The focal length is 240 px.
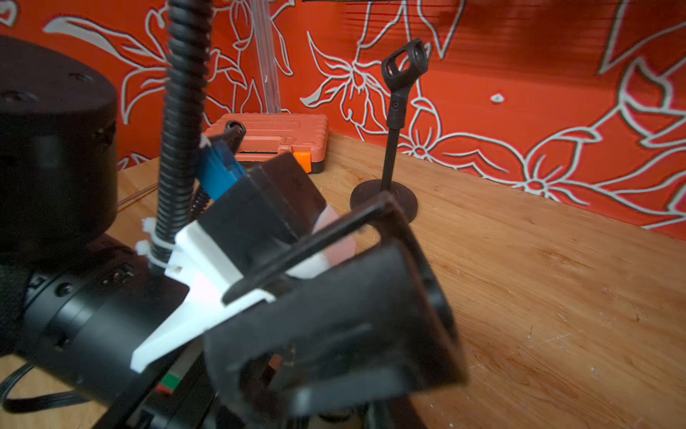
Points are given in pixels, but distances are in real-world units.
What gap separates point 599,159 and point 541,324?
321 mm

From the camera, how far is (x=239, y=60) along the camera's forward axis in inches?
27.07

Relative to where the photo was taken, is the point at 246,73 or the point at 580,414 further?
the point at 246,73

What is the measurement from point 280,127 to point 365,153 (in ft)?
0.67

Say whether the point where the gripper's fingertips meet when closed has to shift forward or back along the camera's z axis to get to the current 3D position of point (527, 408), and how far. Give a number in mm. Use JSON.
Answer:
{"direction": "forward", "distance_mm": 110}

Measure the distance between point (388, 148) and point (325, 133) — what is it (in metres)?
0.21

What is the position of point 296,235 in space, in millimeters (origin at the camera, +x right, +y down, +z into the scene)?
(-12, 7, 72)

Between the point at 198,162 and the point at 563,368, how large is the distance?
1.116 feet

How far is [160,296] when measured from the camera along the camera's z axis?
0.380 feet

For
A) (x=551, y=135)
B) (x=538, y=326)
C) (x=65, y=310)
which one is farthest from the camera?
(x=551, y=135)

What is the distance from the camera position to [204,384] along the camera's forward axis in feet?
0.31

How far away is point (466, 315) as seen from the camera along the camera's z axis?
26.8 cm

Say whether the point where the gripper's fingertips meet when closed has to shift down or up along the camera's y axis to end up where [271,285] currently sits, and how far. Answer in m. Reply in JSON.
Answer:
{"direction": "up", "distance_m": 0.029}

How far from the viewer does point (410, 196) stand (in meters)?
0.41

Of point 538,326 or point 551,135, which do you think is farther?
point 551,135

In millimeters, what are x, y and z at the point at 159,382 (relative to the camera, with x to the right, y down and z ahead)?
(-67, 61, 91)

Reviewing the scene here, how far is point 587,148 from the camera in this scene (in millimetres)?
402

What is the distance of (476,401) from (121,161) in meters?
0.75

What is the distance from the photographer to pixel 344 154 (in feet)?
1.86

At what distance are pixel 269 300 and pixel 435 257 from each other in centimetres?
30.1

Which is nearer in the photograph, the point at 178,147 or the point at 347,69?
the point at 178,147

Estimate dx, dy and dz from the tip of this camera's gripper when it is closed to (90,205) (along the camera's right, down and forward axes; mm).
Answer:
(-101, -52, 3)

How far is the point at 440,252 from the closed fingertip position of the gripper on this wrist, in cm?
28.3

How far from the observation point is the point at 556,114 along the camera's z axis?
1.337ft

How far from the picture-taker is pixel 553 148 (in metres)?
0.43

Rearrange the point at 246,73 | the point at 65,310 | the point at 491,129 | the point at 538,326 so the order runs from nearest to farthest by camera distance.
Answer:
1. the point at 65,310
2. the point at 538,326
3. the point at 491,129
4. the point at 246,73

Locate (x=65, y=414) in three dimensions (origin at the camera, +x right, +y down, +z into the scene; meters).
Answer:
(-0.226, 0.160, 0.201)
